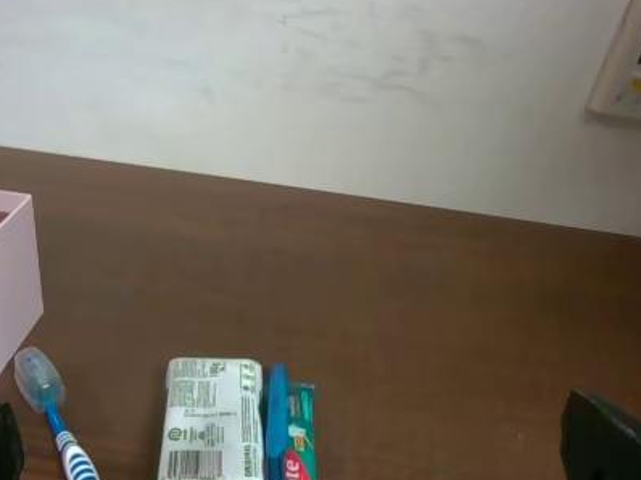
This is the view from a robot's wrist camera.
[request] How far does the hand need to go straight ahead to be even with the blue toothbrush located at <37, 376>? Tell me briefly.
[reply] Roughly 6.3 inches ahead of the tips.
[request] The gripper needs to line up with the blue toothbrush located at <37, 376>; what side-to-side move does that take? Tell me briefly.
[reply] It comes to 5.2 inches to the left.
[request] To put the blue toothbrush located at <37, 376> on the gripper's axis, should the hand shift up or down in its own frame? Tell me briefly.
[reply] Shift down.
